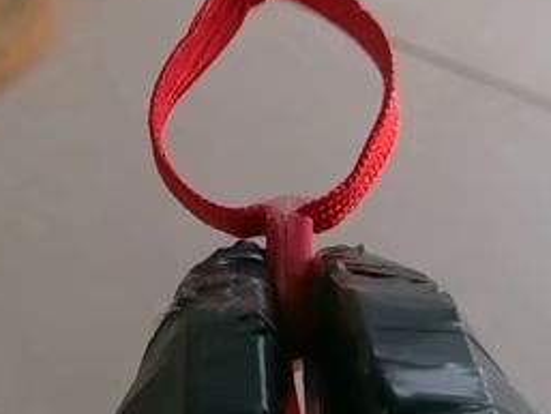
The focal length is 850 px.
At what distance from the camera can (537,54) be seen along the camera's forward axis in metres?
0.282

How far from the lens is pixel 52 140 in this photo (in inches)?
9.14

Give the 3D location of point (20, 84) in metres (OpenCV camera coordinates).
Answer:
(-0.078, -0.037, 0.251)

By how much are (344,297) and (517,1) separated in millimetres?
258

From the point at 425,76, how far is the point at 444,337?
0.205m

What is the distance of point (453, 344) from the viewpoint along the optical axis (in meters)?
0.072

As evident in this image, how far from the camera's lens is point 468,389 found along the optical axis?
67 mm

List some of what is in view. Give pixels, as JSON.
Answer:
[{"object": "red keychain", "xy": [273, 104]}]

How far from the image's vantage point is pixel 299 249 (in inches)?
3.61

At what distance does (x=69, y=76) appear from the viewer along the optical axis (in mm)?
257

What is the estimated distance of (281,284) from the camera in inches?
3.49

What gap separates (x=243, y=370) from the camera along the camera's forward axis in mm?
67

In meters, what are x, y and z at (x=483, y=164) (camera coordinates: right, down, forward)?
(0.057, -0.012, 0.239)
